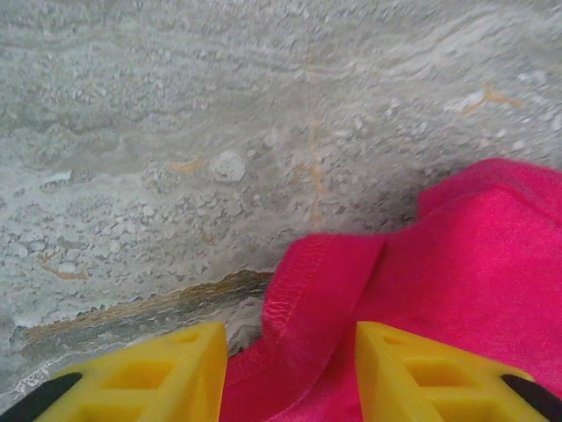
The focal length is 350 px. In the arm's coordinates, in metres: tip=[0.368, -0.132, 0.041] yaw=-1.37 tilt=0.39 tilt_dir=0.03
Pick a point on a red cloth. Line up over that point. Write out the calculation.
Red cloth: pixel (467, 279)
Going straight down, the gripper lands at: (289, 334)
Error right in the image ≈ 0.043 m
Error up in the image ≈ 0.019 m
Image right, in the arm's axes = (cos(yaw), sin(yaw)) = (cos(-1.37), sin(-1.37)) = (0.199, -0.980)
Image up, in the arm's axes = (-sin(yaw), cos(yaw)) = (0.980, 0.199)
Move = error right × image right + error up × image up = 0.043 × (0.199, -0.980) + 0.019 × (0.980, 0.199) = (0.027, -0.038) m
New position = tip + move = (0.368, -0.132) + (0.027, -0.038) = (0.395, -0.170) m
Distance to move = √(0.027² + (-0.038)²) = 0.047 m
Lined up already (within 0.02 m)? 0.047 ≥ 0.02, so no
